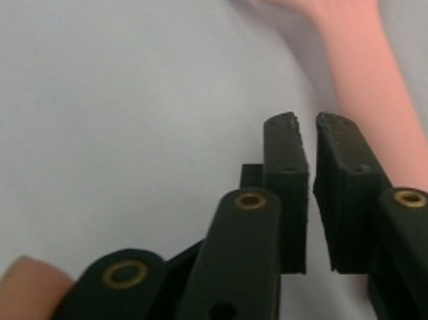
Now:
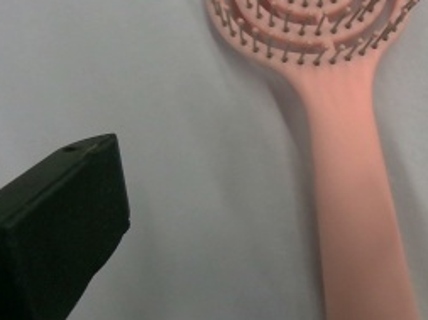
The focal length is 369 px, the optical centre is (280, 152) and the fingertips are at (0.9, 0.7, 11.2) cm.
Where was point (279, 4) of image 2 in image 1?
out of view
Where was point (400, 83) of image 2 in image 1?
[400, 18]
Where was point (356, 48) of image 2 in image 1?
out of view
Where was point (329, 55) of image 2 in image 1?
out of view
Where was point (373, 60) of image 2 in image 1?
out of view
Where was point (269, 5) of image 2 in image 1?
out of view
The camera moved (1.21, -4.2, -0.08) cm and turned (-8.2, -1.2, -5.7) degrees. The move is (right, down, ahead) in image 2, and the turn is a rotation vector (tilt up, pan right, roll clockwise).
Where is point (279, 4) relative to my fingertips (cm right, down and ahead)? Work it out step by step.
In image 1: out of view, so can't triangulate
Estimated depth ~ 12.8 cm
Right of the camera = (x - centre x) * depth / focal length = (279 - 280) * 12.8 / 369 = 0.0 cm
Down from the camera = (y - centre y) * depth / focal length = (4 - 152) * 12.8 / 369 = -5.1 cm
Offset = (right, down, depth) - fingertips = (0.0, -5.1, 12.8) - (0.9, 0.7, 11.2) = (-0.9, -5.8, 1.6) cm
Would closing now pinch that exact spot? no
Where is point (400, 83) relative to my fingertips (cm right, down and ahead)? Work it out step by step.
In image 1: (400, 18)
Lens distortion: small
Without the rotation = (400, 18) rotated by (8.2, 1.2, 5.7) degrees = (433, -32)
Disparity in y = -32 - 83 = -115 px
Pixels from centre = -32 - 152 = -184 px
Depth = (focal length * move down - pixels from centre * move ahead) / disparity = (369 * (-4.2) - (-184) * (-0.08)) / (-115) = (-1549.8 - 14.72) / (-115) = -1564.52 / (-115) = 13.6 cm
Right of the camera = (x - centre x) * depth / focal length = (400 - 280) * 13.6 / 369 = 4.4 cm
Down from the camera = (y - centre y) * depth / focal length = (83 - 152) * 13.6 / 369 = -2.5 cm
Offset = (right, down, depth) - fingertips = (4.4, -2.5, 13.6) - (0.9, 0.7, 11.2) = (3.5, -3.2, 2.4) cm
Would closing now pinch that exact spot? no
